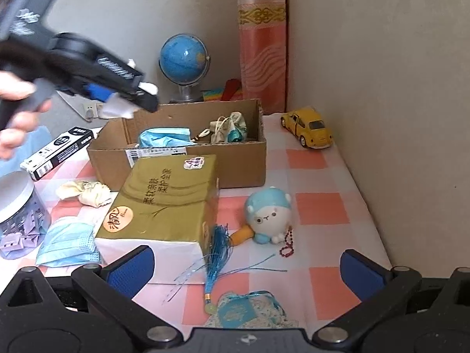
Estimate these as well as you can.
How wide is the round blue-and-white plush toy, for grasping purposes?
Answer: 4.4cm
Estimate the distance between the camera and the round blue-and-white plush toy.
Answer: 27.1cm
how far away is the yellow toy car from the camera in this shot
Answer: 43.8cm
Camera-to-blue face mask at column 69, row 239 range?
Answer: 24.9cm
